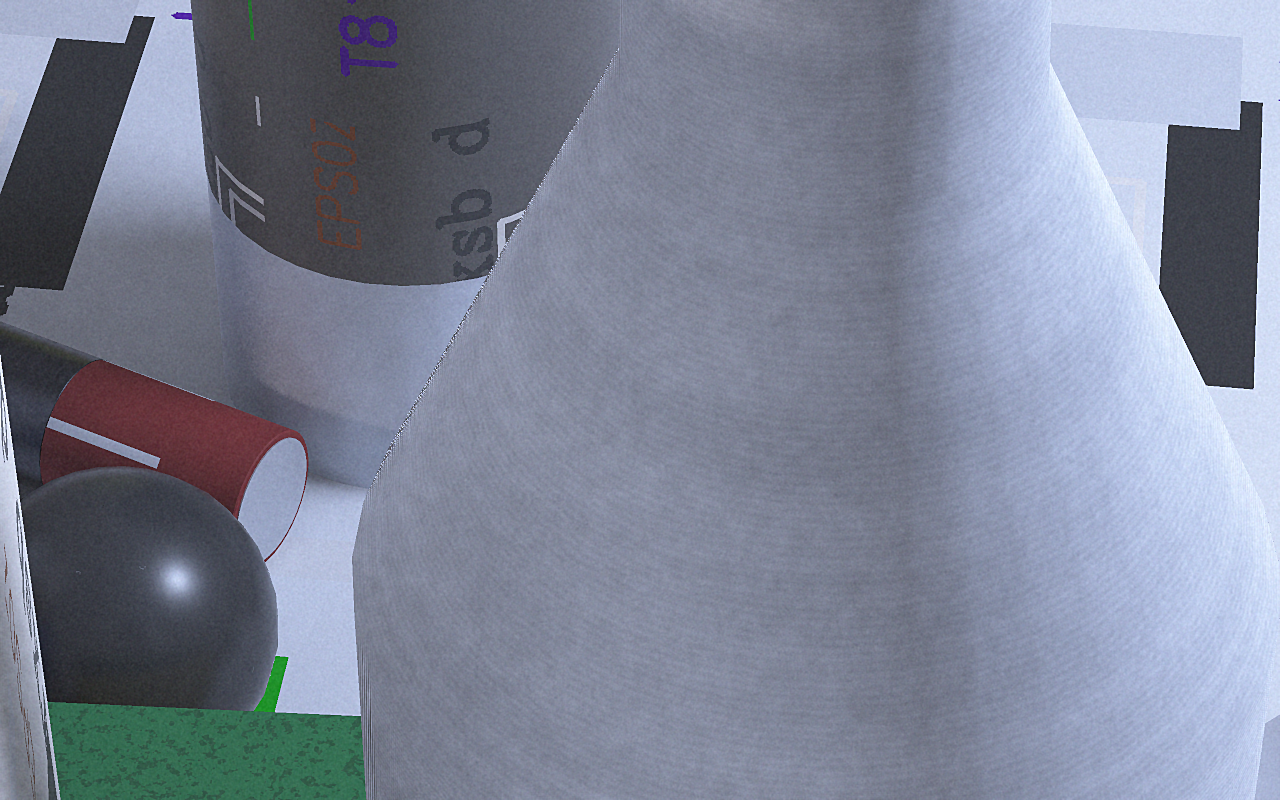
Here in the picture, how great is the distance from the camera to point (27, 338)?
625mm

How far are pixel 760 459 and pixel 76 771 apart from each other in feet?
0.775

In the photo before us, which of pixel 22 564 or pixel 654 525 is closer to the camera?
pixel 654 525

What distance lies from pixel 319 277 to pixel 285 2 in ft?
0.156

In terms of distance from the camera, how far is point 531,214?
0.335m

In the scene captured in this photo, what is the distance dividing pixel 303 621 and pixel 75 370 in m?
0.049

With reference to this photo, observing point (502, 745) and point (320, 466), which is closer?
point (502, 745)

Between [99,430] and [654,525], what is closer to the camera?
[654,525]

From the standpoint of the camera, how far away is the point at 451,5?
572 mm

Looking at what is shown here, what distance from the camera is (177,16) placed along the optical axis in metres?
0.714

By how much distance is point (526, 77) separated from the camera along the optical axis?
0.585m

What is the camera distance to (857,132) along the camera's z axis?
0.306 m

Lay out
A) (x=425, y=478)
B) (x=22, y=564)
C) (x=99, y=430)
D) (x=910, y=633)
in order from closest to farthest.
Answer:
(x=910, y=633) < (x=425, y=478) < (x=22, y=564) < (x=99, y=430)

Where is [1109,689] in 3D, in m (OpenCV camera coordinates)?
(0.036, 0.022, 0.331)

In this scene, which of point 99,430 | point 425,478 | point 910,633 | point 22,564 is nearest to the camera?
point 910,633

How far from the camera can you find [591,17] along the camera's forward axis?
0.590 metres

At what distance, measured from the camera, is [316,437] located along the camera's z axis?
628 millimetres

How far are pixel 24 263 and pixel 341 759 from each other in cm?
15.7

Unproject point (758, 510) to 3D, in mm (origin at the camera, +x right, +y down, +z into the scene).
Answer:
(9, 8, 319)

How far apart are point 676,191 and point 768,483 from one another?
2.2cm

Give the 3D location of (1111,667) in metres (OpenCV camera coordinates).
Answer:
(0.036, 0.020, 0.330)

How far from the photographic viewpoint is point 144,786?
535 mm

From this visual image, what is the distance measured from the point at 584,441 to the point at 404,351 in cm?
28.9
